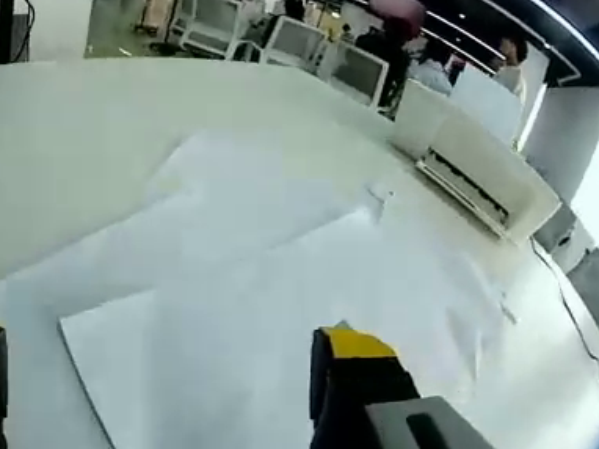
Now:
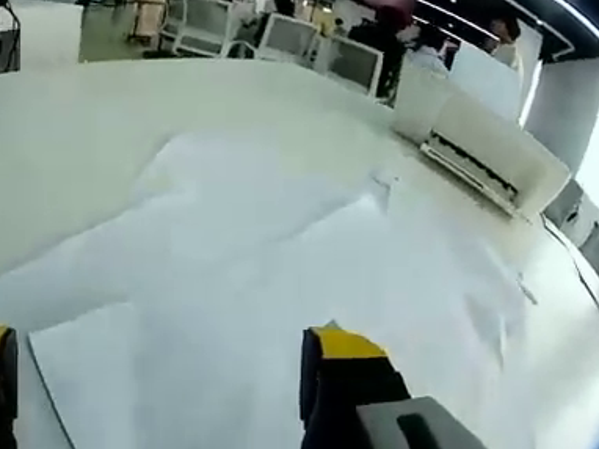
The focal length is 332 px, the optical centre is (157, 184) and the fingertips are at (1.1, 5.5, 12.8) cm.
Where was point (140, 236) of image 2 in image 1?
[151, 235]
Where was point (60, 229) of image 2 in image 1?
[72, 226]
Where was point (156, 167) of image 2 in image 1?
[168, 168]
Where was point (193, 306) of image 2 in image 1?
[201, 303]
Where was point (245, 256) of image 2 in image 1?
[249, 260]
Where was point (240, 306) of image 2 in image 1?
[244, 306]
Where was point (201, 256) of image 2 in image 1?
[208, 257]
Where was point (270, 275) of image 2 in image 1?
[271, 279]
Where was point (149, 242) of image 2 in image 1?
[160, 241]
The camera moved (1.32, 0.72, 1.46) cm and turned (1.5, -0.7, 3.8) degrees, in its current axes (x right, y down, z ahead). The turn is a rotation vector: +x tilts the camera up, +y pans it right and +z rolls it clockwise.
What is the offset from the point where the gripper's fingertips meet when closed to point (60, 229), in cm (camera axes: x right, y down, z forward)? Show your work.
In image 1: (72, 226)
Lens distortion: too large to triangulate
Estimated depth: about 19.1 cm
Right of the camera: about -5.8 cm
Down from the camera: about 2.7 cm
From the fingertips = (right, down, depth) - fingertips = (-5.8, 2.7, 19.1) - (1.1, 5.5, 12.8) = (-6.9, -2.8, 6.3) cm
Between the fingers? no
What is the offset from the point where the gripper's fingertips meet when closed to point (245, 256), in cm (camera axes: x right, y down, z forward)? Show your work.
In image 1: (249, 260)
Lens distortion: too large to triangulate
Estimated depth: about 19.3 cm
Right of the camera: about 5.3 cm
Down from the camera: about 4.4 cm
From the fingertips = (right, down, depth) - fingertips = (5.3, 4.4, 19.3) - (1.1, 5.5, 12.8) = (4.2, -1.1, 6.5) cm
Between the fingers? no
